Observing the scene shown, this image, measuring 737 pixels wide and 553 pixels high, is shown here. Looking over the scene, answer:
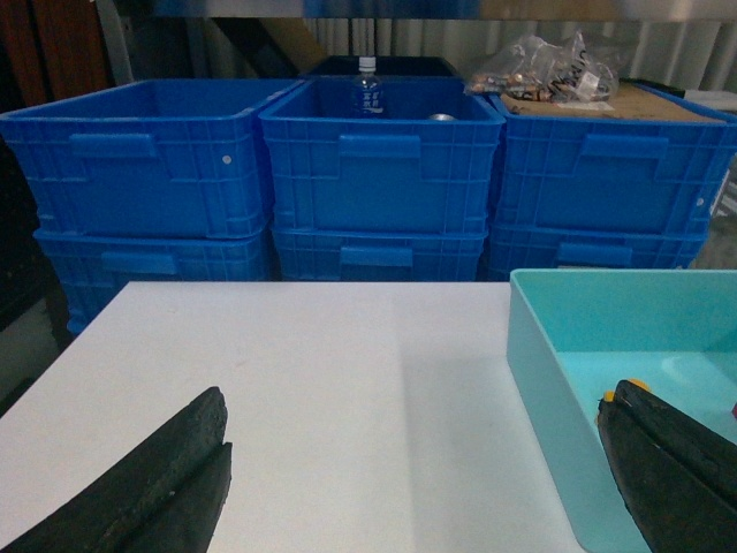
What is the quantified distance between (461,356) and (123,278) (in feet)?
1.588

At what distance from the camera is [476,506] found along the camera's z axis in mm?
349

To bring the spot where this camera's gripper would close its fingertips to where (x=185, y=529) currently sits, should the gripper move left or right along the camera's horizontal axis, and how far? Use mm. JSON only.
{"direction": "left", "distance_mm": 44}

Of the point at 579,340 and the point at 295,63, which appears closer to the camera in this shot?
the point at 579,340

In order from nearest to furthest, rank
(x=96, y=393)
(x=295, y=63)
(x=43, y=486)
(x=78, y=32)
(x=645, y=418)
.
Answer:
(x=645, y=418) → (x=43, y=486) → (x=96, y=393) → (x=78, y=32) → (x=295, y=63)

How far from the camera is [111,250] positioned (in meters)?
0.637

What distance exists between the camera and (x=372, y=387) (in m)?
0.463

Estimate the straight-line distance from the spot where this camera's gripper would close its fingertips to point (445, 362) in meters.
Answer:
0.403

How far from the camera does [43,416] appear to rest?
428 mm

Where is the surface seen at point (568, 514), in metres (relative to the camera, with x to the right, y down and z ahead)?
(0.138, 0.165, 0.338)

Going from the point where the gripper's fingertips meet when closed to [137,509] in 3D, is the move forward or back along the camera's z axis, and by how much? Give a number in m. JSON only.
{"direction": "back", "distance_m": 0.026}

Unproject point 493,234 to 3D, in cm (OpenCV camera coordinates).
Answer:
(17.1, -8.1, 69.9)

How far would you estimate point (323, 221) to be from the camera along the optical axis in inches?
25.82

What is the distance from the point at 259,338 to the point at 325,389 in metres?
0.120

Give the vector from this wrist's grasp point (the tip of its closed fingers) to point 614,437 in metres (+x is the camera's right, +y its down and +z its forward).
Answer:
(0.042, 0.010, 0.000)

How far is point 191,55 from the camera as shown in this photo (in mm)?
1167

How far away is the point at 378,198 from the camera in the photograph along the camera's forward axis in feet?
2.078

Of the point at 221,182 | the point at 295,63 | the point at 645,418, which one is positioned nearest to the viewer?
the point at 645,418

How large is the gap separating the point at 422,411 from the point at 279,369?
0.157m

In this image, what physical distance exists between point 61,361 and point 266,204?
0.313 meters

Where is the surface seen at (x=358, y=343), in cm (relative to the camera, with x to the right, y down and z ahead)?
(-2.3, 6.2, 52.5)

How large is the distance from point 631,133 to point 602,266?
193 mm

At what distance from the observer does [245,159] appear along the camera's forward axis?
1.937 ft

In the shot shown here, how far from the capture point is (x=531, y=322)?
397 millimetres

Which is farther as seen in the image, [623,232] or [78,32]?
[78,32]

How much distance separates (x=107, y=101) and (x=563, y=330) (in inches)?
29.98

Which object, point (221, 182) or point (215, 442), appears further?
point (221, 182)
